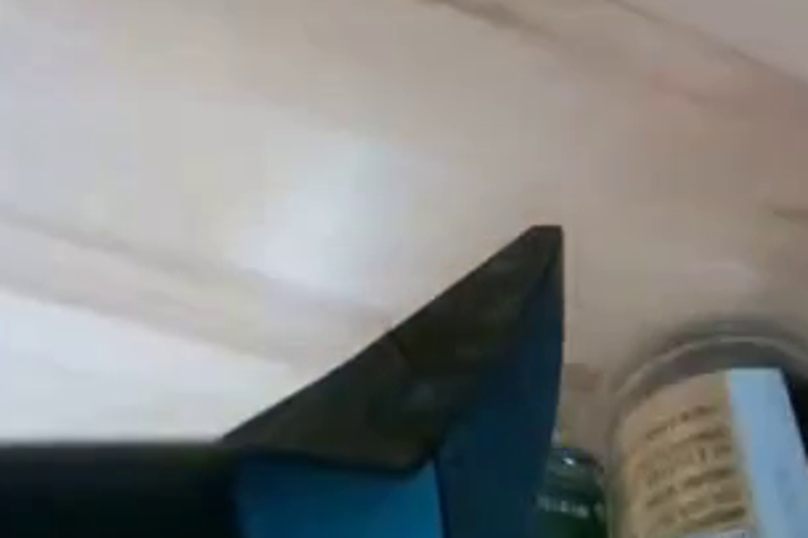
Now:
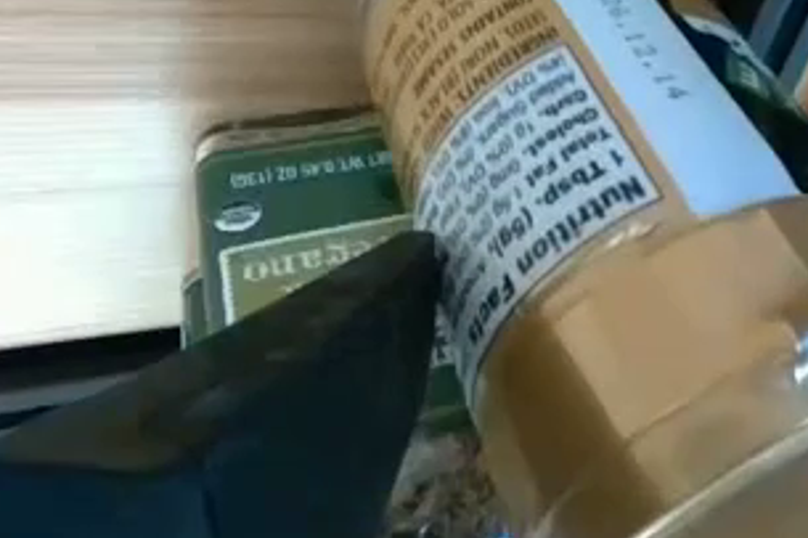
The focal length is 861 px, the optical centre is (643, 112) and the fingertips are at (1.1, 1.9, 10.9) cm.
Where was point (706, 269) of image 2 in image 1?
out of view
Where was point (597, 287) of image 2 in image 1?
out of view
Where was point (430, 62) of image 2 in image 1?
[658, 492]
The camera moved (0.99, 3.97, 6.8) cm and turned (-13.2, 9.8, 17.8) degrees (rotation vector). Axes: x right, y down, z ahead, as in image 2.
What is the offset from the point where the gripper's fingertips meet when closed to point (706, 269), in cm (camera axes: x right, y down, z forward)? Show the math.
In image 1: out of view, so can't triangulate
Estimated depth ≈ 8.8 cm
Right of the camera = (x − centre x) × depth ÷ focal length = (706 − 643) × 8.8 ÷ 861 = 0.6 cm
Down from the camera = (y − centre y) × depth ÷ focal length = (269 − 112) × 8.8 ÷ 861 = 1.6 cm
From the fingertips = (right, down, depth) − fingertips = (0.6, 1.6, 8.8) − (1.1, 1.9, 10.9) = (-0.5, -0.3, -2.1) cm
Would the fingertips close on that exact spot? yes
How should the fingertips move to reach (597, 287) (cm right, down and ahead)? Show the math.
In image 1: out of view, so can't triangulate
Estimated depth ≈ 9.1 cm
Right of the camera = (x − centre x) × depth ÷ focal length = (597 − 643) × 9.1 ÷ 861 = -0.5 cm
Down from the camera = (y − centre y) × depth ÷ focal length = (287 − 112) × 9.1 ÷ 861 = 1.8 cm
From the fingertips = (right, down, depth) − fingertips = (-0.5, 1.8, 9.1) − (1.1, 1.9, 10.9) = (-1.6, -0.1, -1.8) cm
Would the fingertips close on that exact spot? yes
